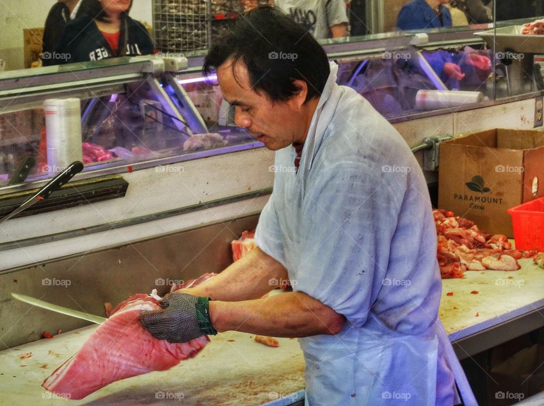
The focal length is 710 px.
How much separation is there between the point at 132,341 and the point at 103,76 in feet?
4.21

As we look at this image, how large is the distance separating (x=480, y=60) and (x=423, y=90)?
0.66 metres

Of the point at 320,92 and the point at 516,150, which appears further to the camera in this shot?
the point at 516,150

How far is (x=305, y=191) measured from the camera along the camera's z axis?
1.88 m

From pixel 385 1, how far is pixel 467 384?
3.54 m

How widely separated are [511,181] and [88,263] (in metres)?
2.00

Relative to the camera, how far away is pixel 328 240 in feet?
5.78

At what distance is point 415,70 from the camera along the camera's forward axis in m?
4.07

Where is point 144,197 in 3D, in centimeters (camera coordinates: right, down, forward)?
(-49, -2, 275)

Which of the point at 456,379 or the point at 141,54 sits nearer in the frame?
the point at 456,379

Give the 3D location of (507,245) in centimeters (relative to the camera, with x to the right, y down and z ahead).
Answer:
(111, 20, 335)

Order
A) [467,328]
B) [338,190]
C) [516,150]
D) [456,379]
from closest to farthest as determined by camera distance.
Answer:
[338,190]
[456,379]
[467,328]
[516,150]

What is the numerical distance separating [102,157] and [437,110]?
1915 mm

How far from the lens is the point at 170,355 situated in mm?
2139

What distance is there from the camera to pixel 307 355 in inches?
79.5

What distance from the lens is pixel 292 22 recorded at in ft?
6.05

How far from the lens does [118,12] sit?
17.8ft

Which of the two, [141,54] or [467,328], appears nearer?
[467,328]

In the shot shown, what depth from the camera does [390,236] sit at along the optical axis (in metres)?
1.81

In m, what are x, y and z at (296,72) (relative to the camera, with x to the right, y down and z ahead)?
(0.06, -0.32, 1.76)

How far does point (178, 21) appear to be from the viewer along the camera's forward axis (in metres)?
6.34

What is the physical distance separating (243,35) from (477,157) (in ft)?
6.48

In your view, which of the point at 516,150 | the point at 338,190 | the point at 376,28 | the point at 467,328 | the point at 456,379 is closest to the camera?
the point at 338,190
